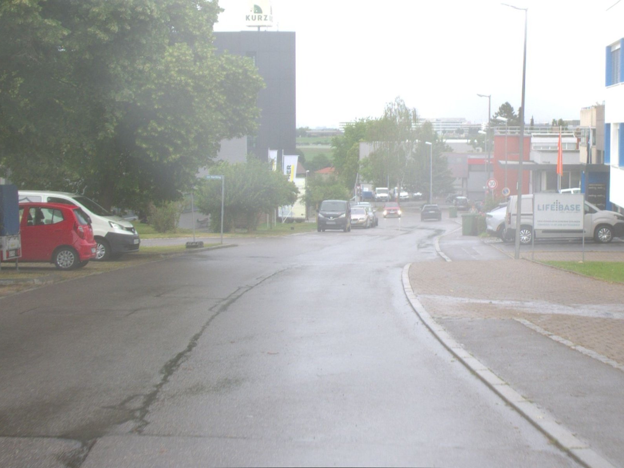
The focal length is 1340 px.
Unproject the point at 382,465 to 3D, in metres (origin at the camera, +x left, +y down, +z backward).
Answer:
(-0.42, 1.39, -8.07)

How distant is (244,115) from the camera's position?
128 ft

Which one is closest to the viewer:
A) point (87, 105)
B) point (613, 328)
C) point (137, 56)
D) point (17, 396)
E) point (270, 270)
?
point (17, 396)

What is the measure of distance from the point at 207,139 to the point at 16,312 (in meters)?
17.6

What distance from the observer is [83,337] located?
15682 mm

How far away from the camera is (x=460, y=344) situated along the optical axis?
51.1 ft

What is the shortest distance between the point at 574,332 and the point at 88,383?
7.40 m

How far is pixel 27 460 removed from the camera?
326 inches

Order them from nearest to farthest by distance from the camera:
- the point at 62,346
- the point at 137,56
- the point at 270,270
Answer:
the point at 62,346 → the point at 137,56 → the point at 270,270

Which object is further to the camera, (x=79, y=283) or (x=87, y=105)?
(x=87, y=105)

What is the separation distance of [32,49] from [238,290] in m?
6.06

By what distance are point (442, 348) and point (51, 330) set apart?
4956 millimetres

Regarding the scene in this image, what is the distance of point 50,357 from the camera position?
13.7m

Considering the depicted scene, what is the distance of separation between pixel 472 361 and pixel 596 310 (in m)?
6.52

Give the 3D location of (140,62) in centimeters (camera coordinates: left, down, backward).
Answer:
(319, -316, -2487)

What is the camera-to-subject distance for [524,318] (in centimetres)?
1892

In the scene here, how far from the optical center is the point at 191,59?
3453 cm

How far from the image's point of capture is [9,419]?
9681 millimetres

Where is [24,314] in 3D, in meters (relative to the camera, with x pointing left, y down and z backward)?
(4.08, 1.13, -18.99)

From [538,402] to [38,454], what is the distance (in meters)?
4.36

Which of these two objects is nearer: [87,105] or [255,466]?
[255,466]

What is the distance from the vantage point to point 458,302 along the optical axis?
882 inches

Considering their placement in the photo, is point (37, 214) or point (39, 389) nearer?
point (39, 389)
